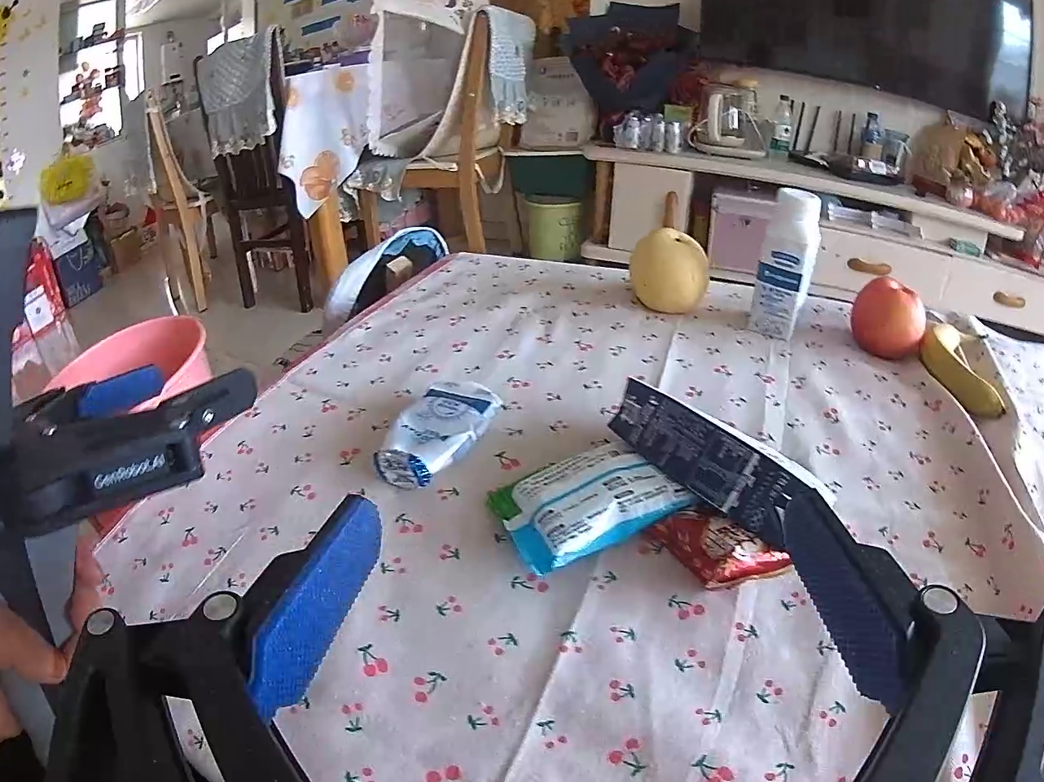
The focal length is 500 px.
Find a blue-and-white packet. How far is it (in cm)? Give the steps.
Location: (592, 504)
Edges: (511, 540), (656, 468)
Span in pixels = sqrt((656 - 511)**2 + (540 - 468)**2) = 162 px
Physical span ~ 8.6 cm
Distance = focal length * physical span / span in pixels = 500 * 8.6 / 162 = 26.5 cm
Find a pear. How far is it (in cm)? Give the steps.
Location: (669, 276)
Edges: (669, 228), (669, 313)
Span in pixels = 313 - 228 = 85 px
Physical span ~ 8.2 cm
Distance = focal length * physical span / span in pixels = 500 * 8.2 / 85 = 48.2 cm
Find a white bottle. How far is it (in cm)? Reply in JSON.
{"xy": [787, 264], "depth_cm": 41.3}
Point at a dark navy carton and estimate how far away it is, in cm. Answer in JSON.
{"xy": [714, 455], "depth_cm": 24.8}
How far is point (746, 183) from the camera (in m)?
1.461
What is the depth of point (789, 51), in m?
1.321
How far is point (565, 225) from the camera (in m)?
1.680
